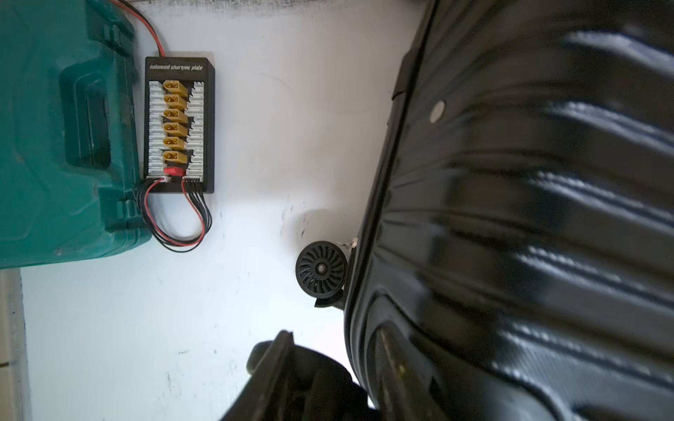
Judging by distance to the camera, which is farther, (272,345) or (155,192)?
(155,192)

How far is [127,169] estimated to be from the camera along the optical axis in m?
0.231

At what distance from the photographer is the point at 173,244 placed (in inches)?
10.14

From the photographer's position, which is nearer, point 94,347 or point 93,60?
point 93,60

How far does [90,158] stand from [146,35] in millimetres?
144

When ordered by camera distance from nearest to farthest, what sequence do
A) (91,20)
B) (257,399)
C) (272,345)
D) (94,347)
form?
(257,399)
(272,345)
(91,20)
(94,347)

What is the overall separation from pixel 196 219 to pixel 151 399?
19.3 centimetres

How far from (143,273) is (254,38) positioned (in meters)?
0.281

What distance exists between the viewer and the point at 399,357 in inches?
2.99

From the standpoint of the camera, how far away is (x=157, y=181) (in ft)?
0.792

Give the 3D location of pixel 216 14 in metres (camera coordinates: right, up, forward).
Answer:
(-0.139, 0.212, 0.273)

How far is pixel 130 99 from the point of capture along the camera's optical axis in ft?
0.790

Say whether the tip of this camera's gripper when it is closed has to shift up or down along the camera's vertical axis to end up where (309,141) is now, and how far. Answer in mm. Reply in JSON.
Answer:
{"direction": "up", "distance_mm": 124}

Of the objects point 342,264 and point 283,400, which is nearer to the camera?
point 283,400

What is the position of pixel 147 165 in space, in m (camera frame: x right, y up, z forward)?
(-0.200, 0.043, 0.250)

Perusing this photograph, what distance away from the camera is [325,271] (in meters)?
0.220

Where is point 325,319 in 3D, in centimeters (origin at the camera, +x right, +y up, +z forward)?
(-1.2, -11.8, 26.9)

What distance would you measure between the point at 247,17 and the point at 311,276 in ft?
0.937

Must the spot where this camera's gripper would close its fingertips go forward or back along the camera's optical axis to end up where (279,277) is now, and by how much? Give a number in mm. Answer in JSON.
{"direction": "forward", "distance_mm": 173}

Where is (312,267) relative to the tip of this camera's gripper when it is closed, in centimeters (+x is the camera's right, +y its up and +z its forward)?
(-2.2, -0.1, 12.6)

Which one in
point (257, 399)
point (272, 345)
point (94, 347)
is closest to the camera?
point (257, 399)

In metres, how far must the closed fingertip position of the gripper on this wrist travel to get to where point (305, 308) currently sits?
0.185

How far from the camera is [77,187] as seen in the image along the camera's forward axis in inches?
8.21

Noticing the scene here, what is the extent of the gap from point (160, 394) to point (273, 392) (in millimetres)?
298

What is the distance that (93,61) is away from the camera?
0.723ft

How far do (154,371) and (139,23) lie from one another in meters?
0.366

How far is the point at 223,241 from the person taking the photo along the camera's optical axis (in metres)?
0.266
